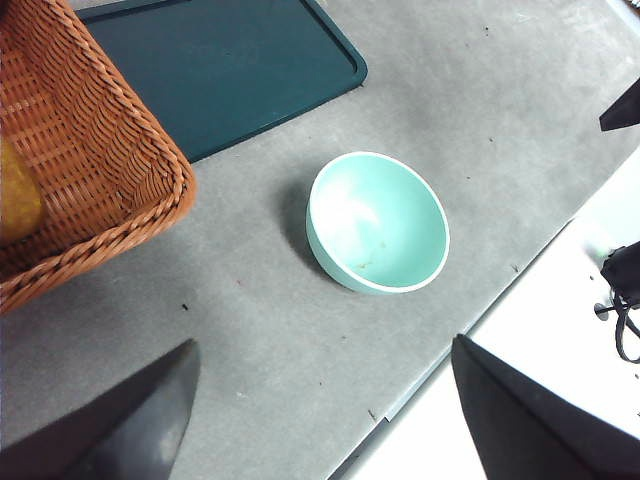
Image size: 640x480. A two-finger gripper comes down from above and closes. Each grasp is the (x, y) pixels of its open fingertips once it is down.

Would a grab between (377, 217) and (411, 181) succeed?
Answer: Yes

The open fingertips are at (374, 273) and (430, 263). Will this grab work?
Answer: No

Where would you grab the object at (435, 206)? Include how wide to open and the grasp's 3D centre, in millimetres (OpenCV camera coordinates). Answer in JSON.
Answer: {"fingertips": [[304, 292], [336, 244]], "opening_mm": 51, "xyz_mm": [-5, 21, 354]}

